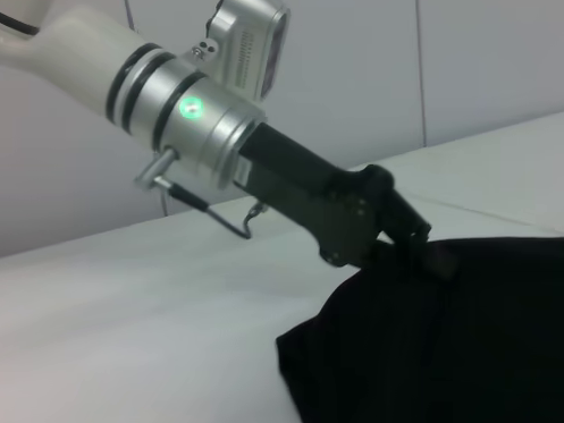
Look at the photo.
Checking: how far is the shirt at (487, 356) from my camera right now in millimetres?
394 mm
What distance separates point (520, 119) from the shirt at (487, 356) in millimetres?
756 mm
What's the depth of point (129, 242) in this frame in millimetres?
719 mm
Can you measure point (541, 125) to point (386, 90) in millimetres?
257 mm
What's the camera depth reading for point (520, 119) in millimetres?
1070 mm
